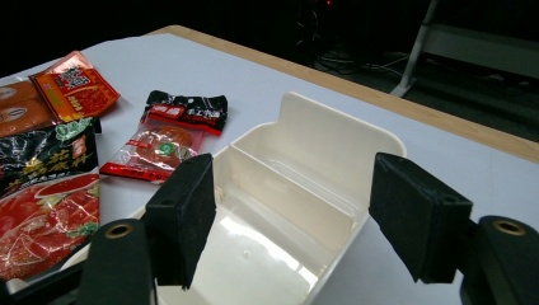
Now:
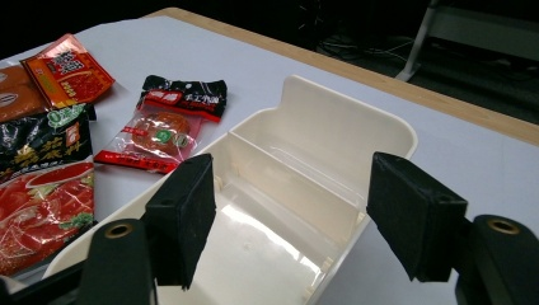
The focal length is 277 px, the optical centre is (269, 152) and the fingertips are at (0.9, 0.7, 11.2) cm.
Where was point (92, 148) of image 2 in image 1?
[98, 160]
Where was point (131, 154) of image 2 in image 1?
[135, 166]
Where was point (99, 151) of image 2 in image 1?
[105, 163]
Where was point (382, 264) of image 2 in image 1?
[375, 272]
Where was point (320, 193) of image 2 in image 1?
[316, 203]
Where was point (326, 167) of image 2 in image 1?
[322, 178]
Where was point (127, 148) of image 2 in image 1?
[132, 160]
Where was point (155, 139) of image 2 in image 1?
[159, 151]
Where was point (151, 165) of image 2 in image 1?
[155, 177]
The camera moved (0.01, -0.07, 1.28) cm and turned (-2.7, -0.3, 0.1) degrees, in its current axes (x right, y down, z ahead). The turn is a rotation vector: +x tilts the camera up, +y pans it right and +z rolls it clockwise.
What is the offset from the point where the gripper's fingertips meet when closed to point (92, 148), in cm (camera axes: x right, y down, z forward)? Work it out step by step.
Same point in image 1: (98, 160)
Lens distortion: small
Without the rotation = (98, 160) rotated by (2.7, 0.3, -0.1) degrees = (100, 147)
Shift in x = 100 - 92 = 8 px, too small to triangulate
Depth by eye ≈ 28.3 cm
Right of the camera = (x - centre x) * depth / focal length = (92 - 269) * 28.3 / 277 = -18.1 cm
Down from the camera = (y - centre y) * depth / focal length = (148 - 152) * 28.3 / 277 = -0.4 cm
From the fingertips = (right, down, depth) - fingertips = (-18.1, -0.4, 28.3) - (0.9, 0.7, 11.2) = (-19.0, -1.1, 17.1) cm
Would closing now pinch that exact spot? no
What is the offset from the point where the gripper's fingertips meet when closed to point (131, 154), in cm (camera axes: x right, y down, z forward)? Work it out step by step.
Same point in image 1: (135, 166)
Lens distortion: small
Without the rotation = (135, 166) rotated by (2.7, 0.3, -0.1) degrees = (137, 153)
Shift in x = 137 - 131 = 6 px, too small to triangulate
Depth by eye ≈ 28.5 cm
Right of the camera = (x - centre x) * depth / focal length = (131 - 269) * 28.5 / 277 = -14.2 cm
Down from the camera = (y - centre y) * depth / focal length = (154 - 152) * 28.5 / 277 = 0.2 cm
From the fingertips = (right, down, depth) - fingertips = (-14.2, 0.2, 28.5) - (0.9, 0.7, 11.2) = (-15.1, -0.5, 17.3) cm
Would closing now pinch that exact spot? no
